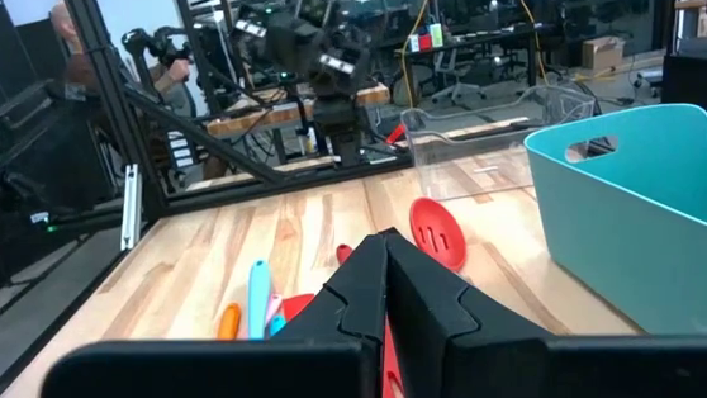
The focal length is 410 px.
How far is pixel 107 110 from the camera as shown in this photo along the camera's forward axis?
2.206 feet

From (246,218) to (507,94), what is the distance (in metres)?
4.03

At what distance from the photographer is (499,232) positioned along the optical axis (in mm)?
475

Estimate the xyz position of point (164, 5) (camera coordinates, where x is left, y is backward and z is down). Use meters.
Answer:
(1.403, -2.996, -1.433)

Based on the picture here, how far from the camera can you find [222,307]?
0.44 meters

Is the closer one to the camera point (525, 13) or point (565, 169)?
point (565, 169)

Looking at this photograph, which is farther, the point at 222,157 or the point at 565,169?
the point at 222,157

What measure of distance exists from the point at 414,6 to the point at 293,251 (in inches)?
135.58

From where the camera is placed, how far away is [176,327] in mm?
422

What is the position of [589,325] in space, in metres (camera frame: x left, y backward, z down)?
(-0.185, -0.321, 0.098)

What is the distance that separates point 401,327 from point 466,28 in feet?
12.98

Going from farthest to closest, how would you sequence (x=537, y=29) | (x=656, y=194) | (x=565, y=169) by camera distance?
1. (x=537, y=29)
2. (x=656, y=194)
3. (x=565, y=169)

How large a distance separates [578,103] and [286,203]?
476 millimetres

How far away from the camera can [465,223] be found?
1.674 ft

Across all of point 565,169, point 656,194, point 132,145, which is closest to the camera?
point 565,169

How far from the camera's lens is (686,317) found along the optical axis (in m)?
0.25

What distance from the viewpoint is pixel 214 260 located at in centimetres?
54.6

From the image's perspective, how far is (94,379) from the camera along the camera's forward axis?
0.109ft

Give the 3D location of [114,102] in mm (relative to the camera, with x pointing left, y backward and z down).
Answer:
(393, -669, -160)

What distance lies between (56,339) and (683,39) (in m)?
4.44

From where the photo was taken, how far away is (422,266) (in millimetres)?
85

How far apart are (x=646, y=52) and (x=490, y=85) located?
164.6cm

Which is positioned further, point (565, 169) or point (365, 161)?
point (365, 161)
